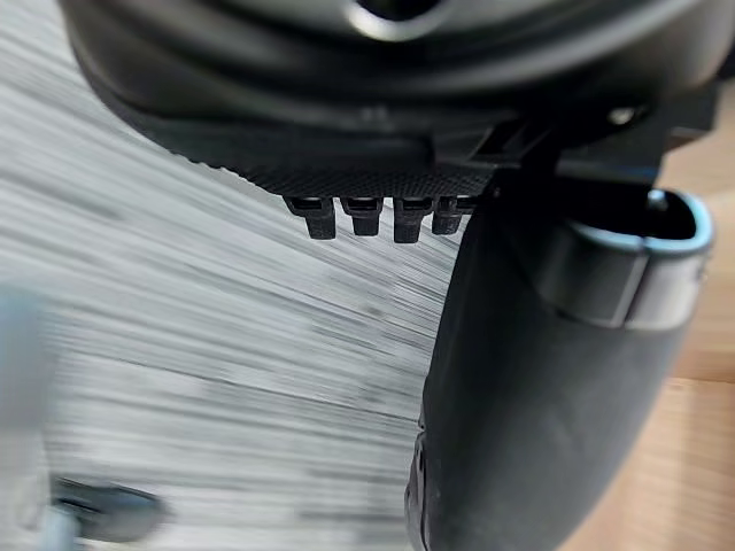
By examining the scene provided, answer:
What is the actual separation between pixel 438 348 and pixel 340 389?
2.038 feet

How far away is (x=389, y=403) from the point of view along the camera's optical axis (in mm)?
719

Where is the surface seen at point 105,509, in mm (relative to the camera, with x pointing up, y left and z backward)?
(-297, 379, -462)

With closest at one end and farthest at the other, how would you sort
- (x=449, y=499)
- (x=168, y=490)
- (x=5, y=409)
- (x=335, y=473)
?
1. (x=449, y=499)
2. (x=5, y=409)
3. (x=168, y=490)
4. (x=335, y=473)

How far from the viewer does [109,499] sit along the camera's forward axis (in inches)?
18.31

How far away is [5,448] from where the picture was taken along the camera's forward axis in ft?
1.347

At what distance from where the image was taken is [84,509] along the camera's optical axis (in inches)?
17.71

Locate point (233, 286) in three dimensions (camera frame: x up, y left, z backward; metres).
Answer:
(0.009, 0.244, -0.563)

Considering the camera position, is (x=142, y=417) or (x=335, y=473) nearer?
(x=142, y=417)

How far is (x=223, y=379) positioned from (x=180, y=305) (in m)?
0.133

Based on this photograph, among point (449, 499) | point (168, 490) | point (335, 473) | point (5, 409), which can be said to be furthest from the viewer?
point (335, 473)

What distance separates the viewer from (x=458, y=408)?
6.2 cm

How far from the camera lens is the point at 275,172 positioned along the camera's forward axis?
0.066 m

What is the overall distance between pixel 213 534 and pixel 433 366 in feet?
2.119

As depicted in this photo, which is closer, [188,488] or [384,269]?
[188,488]

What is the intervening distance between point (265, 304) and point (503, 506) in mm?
572

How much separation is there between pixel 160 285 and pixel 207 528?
381 mm

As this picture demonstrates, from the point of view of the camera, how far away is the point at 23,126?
1.423 ft

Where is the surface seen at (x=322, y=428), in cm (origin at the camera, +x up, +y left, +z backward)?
(-25.4, 11.2, -63.6)

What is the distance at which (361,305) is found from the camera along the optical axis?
692 millimetres

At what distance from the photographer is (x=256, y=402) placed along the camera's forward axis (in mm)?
576

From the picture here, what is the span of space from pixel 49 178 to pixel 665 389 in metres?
1.391

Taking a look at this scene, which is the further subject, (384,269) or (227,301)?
(384,269)
